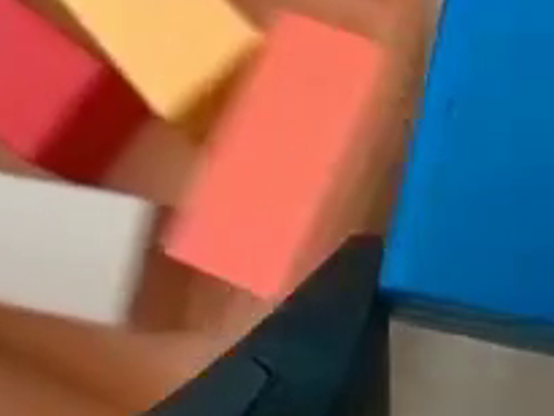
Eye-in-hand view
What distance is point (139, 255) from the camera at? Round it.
20cm

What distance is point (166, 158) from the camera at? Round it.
23cm

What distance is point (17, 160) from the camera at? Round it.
25cm

